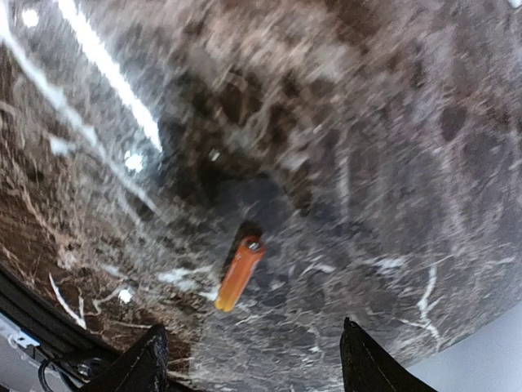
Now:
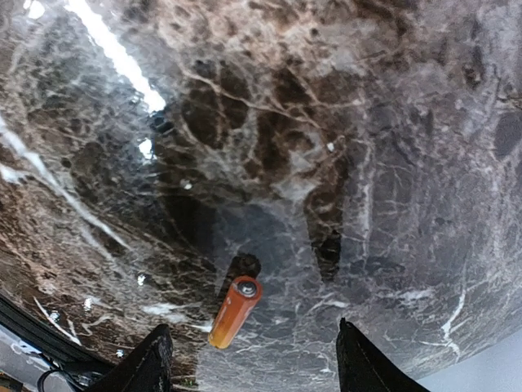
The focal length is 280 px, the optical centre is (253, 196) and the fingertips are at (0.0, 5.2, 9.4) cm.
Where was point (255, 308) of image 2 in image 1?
[257, 271]
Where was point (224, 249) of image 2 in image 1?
[236, 212]
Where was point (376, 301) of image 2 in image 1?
[356, 267]
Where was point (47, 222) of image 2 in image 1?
[86, 190]
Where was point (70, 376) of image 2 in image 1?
[70, 366]
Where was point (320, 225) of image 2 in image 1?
[309, 192]
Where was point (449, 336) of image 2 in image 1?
[427, 316]
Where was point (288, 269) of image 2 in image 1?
[284, 231]
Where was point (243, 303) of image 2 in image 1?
[249, 258]
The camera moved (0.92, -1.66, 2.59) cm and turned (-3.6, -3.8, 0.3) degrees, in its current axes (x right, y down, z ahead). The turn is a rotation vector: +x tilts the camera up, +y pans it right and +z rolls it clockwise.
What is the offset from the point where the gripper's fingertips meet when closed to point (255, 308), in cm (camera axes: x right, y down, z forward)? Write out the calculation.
Same point in image 1: (257, 271)
Lens distortion: too large to triangulate
Estimated depth ≈ 10.4 cm
Right of the camera ≈ 0.1 cm
Down from the camera ≈ 4.4 cm
From the fingertips = (right, down, depth) - fingertips = (0.1, 4.4, 10.4) - (0.0, 5.2, 9.4) = (0.1, -0.8, 1.0) cm
Would closing now pinch that exact spot? maybe
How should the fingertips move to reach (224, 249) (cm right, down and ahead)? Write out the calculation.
Same point in image 1: (236, 212)
Lens distortion: small
Without the rotation = (236, 212) rotated by (3.6, 3.8, -0.3) degrees = (255, 194)
Disparity in y = 194 - 249 = -55 px
Pixels from centre = 194 - 196 = -2 px
Depth = (focal length × move down - pixels from centre × move ahead) / disparity = (280 × (-1.66) - (-2) × 2.59) / (-55) = (-464.8 - (-5.18)) / (-55) = -459.62 / (-55) = 8.4 cm
Right of the camera = (x - centre x) × depth / focal length = (224 - 253) × 8.4 / 280 = -0.9 cm
Down from the camera = (y - centre y) × depth / focal length = (249 - 196) × 8.4 / 280 = 1.6 cm
From the fingertips = (right, down, depth) - fingertips = (-0.9, 1.6, 8.4) - (0.0, 5.2, 9.4) = (-0.9, -3.6, -1.0) cm
Would closing now pinch that exact spot? no
